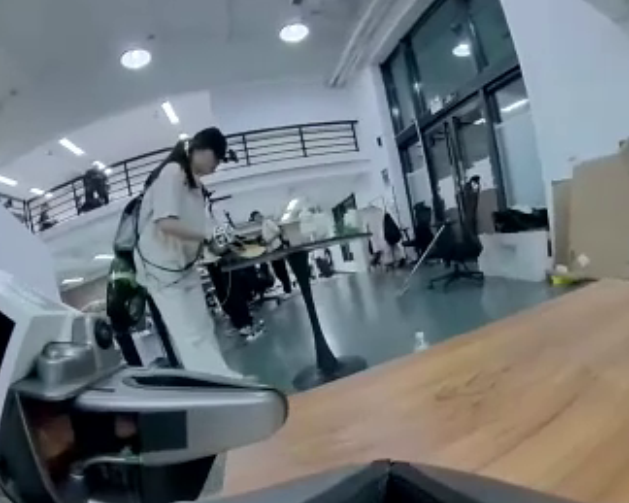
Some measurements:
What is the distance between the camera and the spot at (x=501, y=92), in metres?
3.410 metres

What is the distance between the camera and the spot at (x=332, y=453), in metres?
0.281 metres

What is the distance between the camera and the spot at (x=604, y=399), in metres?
0.196 metres

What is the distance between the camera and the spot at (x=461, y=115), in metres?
4.305 metres

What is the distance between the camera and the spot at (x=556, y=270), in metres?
2.348 metres

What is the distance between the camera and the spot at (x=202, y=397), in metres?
0.133 metres

